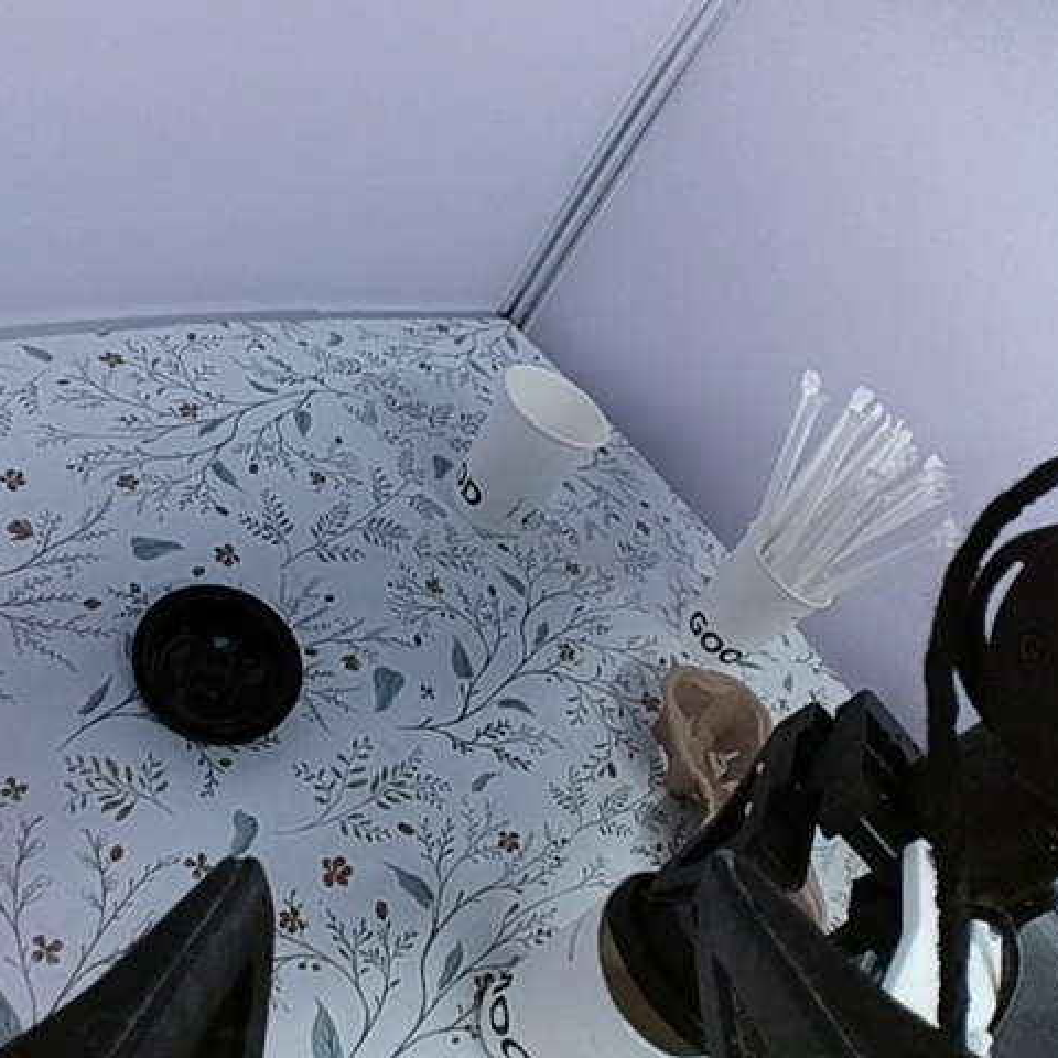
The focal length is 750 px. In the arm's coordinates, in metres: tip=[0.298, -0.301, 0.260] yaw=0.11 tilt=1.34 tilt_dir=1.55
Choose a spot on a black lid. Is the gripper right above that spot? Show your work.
Black lid: at (217, 666)
Spot straight below the gripper: (191, 1054)
Gap right in the picture ≈ -0.028 m (measured parallel to the ground, though from here the point appears right of the landing spot)
Gap up in the picture ≈ 0.196 m
Picture right, in the arm's axes = (cos(yaw), sin(yaw)) = (cos(0.11), sin(0.11)) = (0.994, 0.110)
Picture up, in the arm's axes = (-sin(yaw), cos(yaw)) = (-0.110, 0.994)
Move = gap right × picture right + gap up × picture up = -0.028 × (0.994, 0.110) + 0.196 × (-0.110, 0.994) = (-0.049, 0.192) m
New position = tip + move = (0.298, -0.301) + (-0.049, 0.192) = (0.249, -0.109) m
Distance to move = √((-0.049)² + 0.192²) = 0.198 m
Lined up (within 0.02 m)? 0.198 ≥ 0.02, so no
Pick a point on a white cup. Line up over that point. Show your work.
White cup: at (545, 428)
Spot straight below the gripper: (191, 1054)
Gap right in the picture ≈ 0.120 m
Gap up in the picture ≈ 0.380 m
Picture right, in the arm's axes = (cos(yaw), sin(yaw)) = (cos(0.11), sin(0.11)) = (0.994, 0.110)
Picture up, in the arm's axes = (-sin(yaw), cos(yaw)) = (-0.110, 0.994)
Move = gap right × picture right + gap up × picture up = 0.120 × (0.994, 0.110) + 0.380 × (-0.110, 0.994) = (0.077, 0.391) m
New position = tip + move = (0.298, -0.301) + (0.077, 0.391) = (0.375, 0.090) m
Distance to move = √(0.077² + 0.391²) = 0.399 m
Lined up before moving (within 0.02 m)? 0.399 ≥ 0.02, so no
